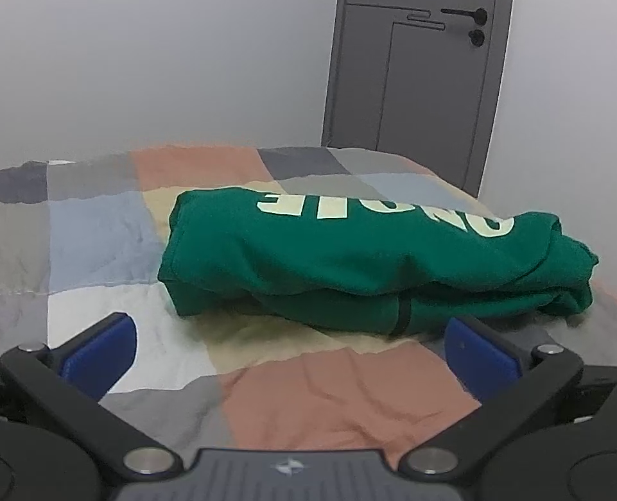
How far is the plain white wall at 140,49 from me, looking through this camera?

1578 mm

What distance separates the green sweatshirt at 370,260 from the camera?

480 mm

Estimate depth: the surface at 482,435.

70 mm

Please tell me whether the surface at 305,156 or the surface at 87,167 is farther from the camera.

the surface at 305,156

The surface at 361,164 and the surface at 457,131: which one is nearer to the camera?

the surface at 361,164

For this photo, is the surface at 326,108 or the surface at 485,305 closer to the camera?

the surface at 485,305

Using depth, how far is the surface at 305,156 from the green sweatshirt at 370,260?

487 mm

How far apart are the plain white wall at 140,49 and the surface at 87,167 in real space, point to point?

1012 mm

